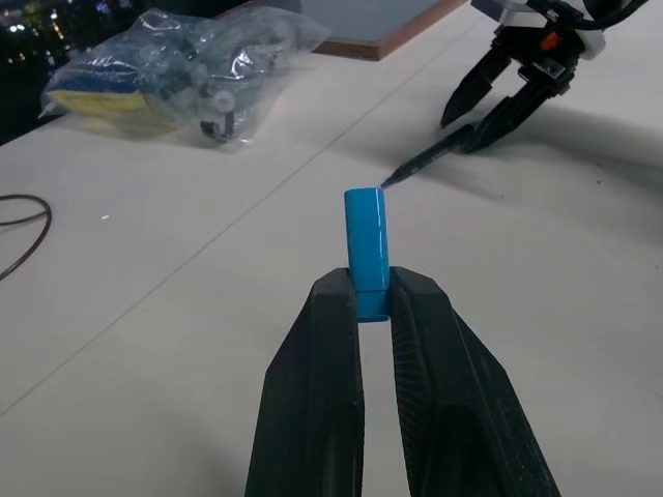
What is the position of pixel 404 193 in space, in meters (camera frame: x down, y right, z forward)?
(-0.043, 0.056, 0.318)

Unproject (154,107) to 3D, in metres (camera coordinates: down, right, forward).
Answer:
(-0.152, -0.190, 0.435)

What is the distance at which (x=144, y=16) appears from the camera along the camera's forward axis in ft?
1.60

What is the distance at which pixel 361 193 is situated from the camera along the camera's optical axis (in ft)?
0.35

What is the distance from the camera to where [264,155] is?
0.40 m

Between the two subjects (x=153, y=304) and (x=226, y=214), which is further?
(x=226, y=214)

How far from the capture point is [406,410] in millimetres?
73

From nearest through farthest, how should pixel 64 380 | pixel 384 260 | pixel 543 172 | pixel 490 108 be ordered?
1. pixel 384 260
2. pixel 64 380
3. pixel 543 172
4. pixel 490 108

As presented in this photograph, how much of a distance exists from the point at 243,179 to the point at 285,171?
0.04 meters

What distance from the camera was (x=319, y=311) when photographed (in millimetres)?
78

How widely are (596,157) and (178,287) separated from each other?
1.070 ft

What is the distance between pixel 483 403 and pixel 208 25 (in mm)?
530

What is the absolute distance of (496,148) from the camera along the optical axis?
338 millimetres

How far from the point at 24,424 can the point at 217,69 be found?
360mm

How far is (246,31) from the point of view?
18.28 inches

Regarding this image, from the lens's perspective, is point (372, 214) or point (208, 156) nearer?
point (372, 214)

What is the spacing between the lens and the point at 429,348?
0.07m

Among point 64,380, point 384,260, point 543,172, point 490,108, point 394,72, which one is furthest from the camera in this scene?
point 394,72

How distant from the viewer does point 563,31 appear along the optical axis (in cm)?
27.9

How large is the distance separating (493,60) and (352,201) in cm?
28.8

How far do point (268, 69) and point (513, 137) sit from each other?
265 mm

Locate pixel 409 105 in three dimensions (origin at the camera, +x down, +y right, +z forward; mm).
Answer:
(-148, 80, 421)

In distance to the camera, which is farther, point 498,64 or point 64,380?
point 498,64
